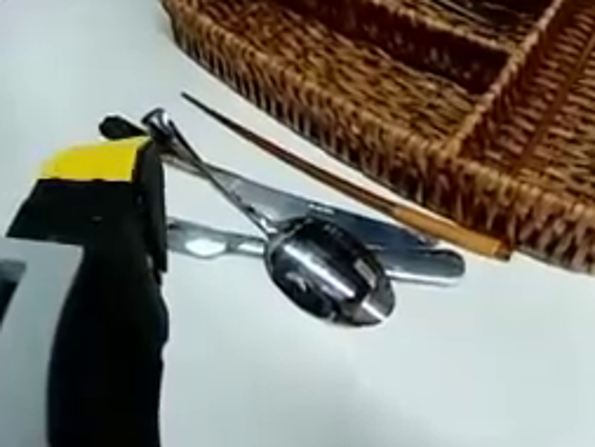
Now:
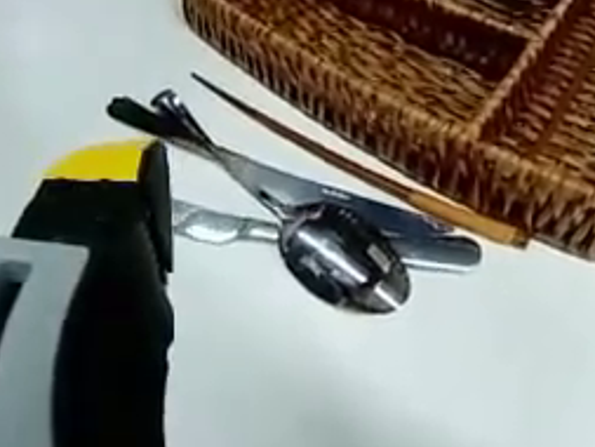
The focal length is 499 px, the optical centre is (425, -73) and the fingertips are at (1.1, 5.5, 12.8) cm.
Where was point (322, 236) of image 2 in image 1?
[308, 250]
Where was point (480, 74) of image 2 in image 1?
[465, 88]
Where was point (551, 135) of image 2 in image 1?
[535, 148]
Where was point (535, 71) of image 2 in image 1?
[518, 85]
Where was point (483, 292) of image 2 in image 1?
[469, 303]
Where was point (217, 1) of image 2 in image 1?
[204, 20]
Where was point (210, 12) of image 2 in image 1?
[197, 32]
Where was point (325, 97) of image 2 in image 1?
[310, 114]
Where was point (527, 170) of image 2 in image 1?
[507, 185]
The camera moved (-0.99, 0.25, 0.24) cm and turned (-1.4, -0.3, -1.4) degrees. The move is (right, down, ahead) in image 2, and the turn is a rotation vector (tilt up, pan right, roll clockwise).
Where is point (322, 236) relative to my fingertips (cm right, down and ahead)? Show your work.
Same point in image 1: (308, 250)
Lens distortion: too large to triangulate
Depth ≈ 20.2 cm
Right of the camera ≈ -4.9 cm
Down from the camera ≈ 14.8 cm
From the fingertips = (right, down, depth) - fingertips = (-4.9, 14.8, 20.2) - (1.1, 5.5, 12.8) = (-6.0, 9.3, 7.4) cm
Between the fingers? no
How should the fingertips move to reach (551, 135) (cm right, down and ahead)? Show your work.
Same point in image 1: (535, 148)
Lens distortion: large, but it has little effect on this depth
Corrected for the turn = (535, 148) rotated by (1.4, 0.3, 1.4) degrees = (531, 136)
Parallax in x = 531 - 551 = -20 px
Pixels from centre = 531 - 425 = 106 px
Depth = (focal length · move right - pixels from centre · move ahead) / parallax = (499 · (-0.99) - 106 · 0.24) / (-20) = (-494.01 - 25.44) / (-20) = -519.45 / (-20) = 26.0 cm
Right of the camera ≈ 7.1 cm
Down from the camera ≈ 11.8 cm
From the fingertips = (right, down, depth) - fingertips = (7.1, 11.8, 26.0) - (1.1, 5.5, 12.8) = (6.0, 6.3, 13.2) cm
Between the fingers? no
